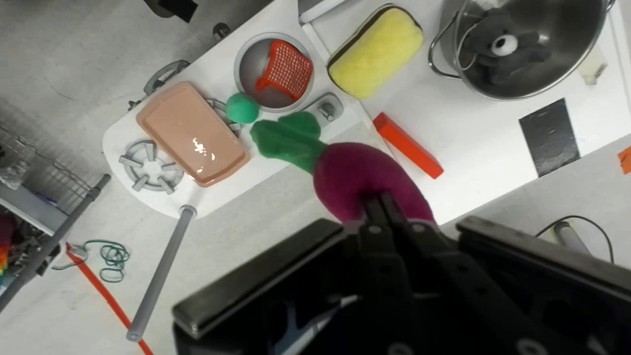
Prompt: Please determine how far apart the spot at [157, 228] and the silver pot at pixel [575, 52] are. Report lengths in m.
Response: A straight line from the spot at [157, 228] to the silver pot at pixel [575, 52] would be 1.510 m long.

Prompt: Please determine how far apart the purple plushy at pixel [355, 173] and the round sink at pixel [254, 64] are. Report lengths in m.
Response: A straight line from the purple plushy at pixel [355, 173] to the round sink at pixel [254, 64] would be 0.630 m long.

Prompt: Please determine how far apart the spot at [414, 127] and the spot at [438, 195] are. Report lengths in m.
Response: A straight line from the spot at [414, 127] to the spot at [438, 195] would be 0.097 m long.

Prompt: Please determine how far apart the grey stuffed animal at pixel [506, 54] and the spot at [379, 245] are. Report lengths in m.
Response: A straight line from the grey stuffed animal at pixel [506, 54] to the spot at [379, 245] would be 0.293 m long.

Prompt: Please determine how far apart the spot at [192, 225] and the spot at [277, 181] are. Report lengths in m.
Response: A straight line from the spot at [192, 225] to the spot at [277, 181] would be 0.422 m long.

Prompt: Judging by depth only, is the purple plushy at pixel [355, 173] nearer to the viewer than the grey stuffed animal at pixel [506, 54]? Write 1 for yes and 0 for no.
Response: 1

